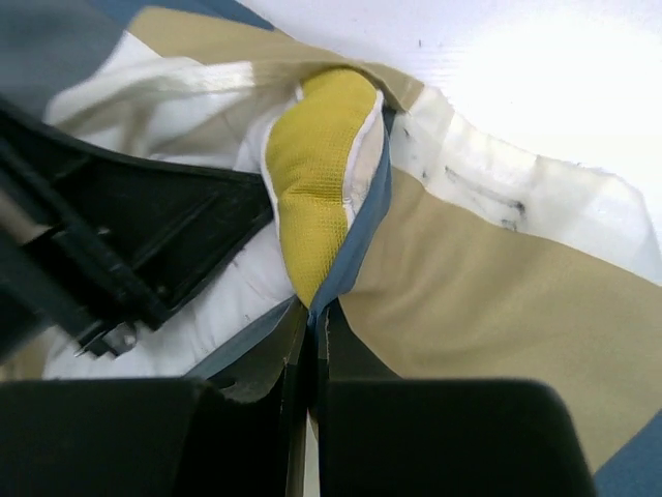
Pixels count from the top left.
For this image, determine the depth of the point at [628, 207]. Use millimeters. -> 203 millimeters
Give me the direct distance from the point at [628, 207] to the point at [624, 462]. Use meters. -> 0.121 meters
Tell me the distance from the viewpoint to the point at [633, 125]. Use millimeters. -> 209 millimeters
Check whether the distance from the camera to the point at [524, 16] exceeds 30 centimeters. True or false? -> false
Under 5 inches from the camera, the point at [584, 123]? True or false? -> false
